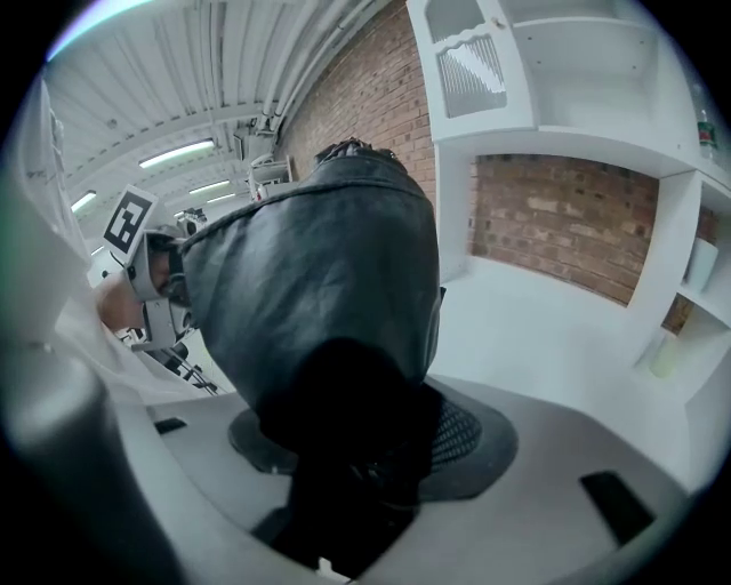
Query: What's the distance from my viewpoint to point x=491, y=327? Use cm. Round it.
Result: Estimated at 41 centimeters.
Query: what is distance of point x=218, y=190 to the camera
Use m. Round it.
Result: Close to 3.48 meters.
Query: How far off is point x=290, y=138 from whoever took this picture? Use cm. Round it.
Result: Around 200 centimeters.
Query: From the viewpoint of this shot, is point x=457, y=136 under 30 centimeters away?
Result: no
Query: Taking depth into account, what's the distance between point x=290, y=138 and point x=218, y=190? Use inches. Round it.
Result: I'd say 129 inches.
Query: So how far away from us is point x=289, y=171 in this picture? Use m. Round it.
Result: 2.24 meters or so.
